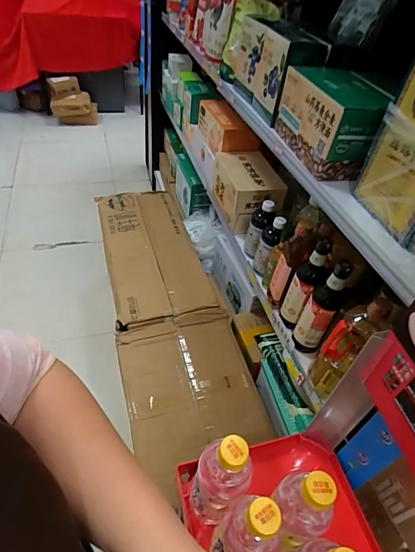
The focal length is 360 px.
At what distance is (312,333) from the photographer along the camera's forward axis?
77.1 centimetres

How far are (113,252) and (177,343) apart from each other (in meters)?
0.49

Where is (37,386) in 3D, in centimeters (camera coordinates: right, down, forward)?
(-14.5, 9.4, 30.6)

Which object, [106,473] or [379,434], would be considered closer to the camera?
[106,473]

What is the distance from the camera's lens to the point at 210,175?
126.1cm

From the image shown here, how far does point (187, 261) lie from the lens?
124.9cm

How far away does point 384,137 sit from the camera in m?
0.56

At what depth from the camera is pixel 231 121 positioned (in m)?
1.13

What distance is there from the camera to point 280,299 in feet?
2.83

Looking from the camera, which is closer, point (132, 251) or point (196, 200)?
point (132, 251)

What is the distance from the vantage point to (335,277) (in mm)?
688

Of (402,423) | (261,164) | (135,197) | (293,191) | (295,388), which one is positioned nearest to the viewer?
(402,423)

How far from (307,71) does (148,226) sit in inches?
30.36

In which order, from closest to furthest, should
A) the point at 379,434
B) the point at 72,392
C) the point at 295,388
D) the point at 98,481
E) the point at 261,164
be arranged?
the point at 98,481
the point at 72,392
the point at 379,434
the point at 295,388
the point at 261,164

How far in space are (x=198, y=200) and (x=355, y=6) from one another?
0.90 m

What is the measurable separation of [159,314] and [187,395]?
0.26 m

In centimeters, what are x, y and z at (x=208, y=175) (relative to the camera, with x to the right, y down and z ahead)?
(0.3, -36.7, 130.2)

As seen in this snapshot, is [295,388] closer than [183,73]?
Yes

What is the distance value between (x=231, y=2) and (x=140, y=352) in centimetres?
97.5

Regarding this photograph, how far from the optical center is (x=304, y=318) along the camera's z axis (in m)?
0.78

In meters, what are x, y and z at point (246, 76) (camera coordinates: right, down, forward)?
(0.100, -0.517, 0.927)

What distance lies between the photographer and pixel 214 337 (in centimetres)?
101.9

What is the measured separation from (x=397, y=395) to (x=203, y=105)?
116.9cm
